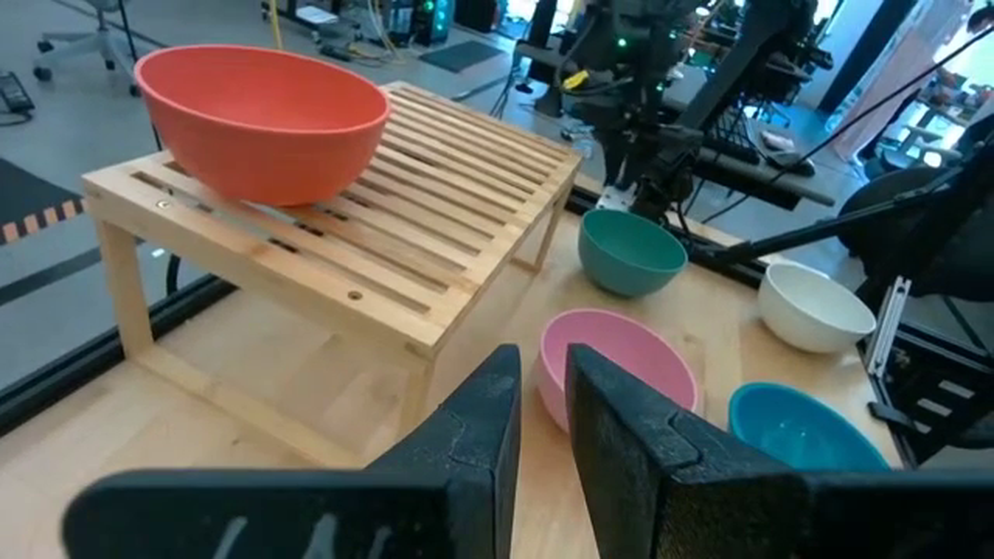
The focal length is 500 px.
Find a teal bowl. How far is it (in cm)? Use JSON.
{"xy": [640, 272], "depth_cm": 61.1}
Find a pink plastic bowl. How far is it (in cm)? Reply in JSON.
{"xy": [626, 342], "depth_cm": 51.1}
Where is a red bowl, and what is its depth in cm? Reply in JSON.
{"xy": [295, 103], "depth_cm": 38.5}
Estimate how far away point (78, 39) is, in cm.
273.9
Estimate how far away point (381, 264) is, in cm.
32.6
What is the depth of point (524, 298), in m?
0.622
